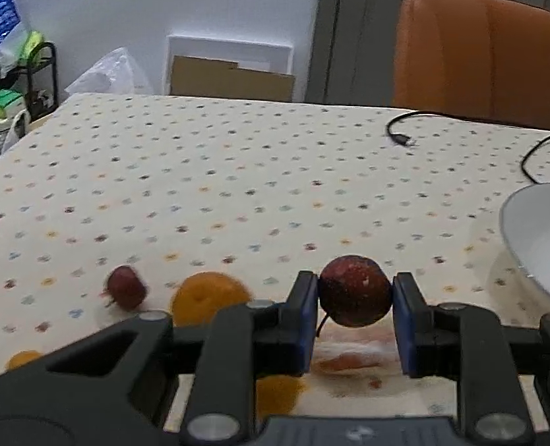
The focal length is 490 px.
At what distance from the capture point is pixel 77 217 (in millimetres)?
336

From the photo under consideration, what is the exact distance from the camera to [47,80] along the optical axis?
5.671 ft

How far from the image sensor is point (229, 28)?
5.372ft

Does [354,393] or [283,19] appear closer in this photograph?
[354,393]

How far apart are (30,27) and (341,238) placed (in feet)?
5.973

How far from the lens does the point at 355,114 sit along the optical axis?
1.799 feet

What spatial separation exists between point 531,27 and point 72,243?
0.772 m

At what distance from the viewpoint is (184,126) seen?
0.485 meters

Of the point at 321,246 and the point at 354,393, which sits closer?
the point at 354,393

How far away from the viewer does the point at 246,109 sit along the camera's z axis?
53.7 cm

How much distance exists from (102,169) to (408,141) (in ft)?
0.998

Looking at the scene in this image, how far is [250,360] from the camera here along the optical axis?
85 millimetres

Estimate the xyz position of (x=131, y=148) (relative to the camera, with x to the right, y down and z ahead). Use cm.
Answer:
(-13.3, -6.5, 43.6)

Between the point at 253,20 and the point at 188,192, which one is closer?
the point at 188,192

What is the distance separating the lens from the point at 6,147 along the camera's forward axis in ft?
4.761

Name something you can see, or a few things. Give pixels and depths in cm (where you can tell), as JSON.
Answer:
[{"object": "small orange fruit", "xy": [22, 359]}, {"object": "cluttered black rack", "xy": [2, 67], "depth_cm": 151.9}, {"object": "peeled pomelo wedge", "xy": [354, 354], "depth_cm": 23.0}, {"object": "black cable", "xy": [459, 116]}, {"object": "small dark red fruit", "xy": [355, 290], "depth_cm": 14.1}]

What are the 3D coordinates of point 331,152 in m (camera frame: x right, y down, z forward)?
(0.053, -0.066, 0.458)

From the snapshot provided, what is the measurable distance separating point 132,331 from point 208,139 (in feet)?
1.253
